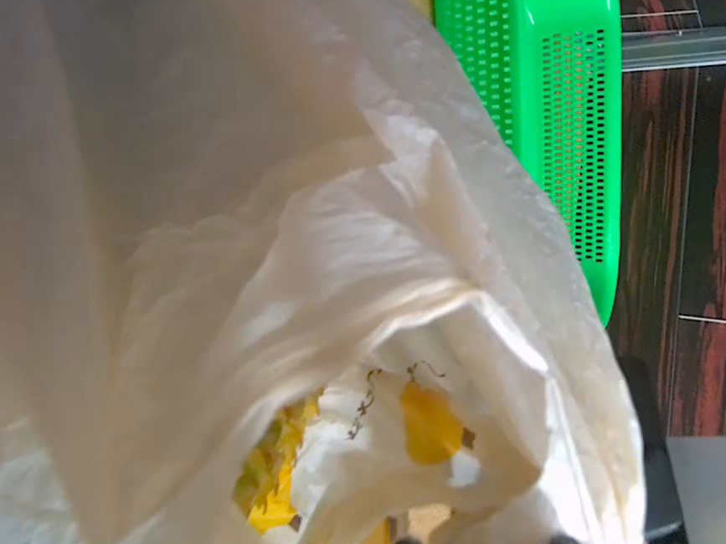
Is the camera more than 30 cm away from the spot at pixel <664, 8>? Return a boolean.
True

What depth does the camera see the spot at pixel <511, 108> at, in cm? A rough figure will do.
39 cm

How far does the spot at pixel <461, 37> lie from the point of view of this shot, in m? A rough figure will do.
0.43 m

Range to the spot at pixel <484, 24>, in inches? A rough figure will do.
16 in

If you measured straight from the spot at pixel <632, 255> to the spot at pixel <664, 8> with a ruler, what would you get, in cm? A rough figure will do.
31 cm

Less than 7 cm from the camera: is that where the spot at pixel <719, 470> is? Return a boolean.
False

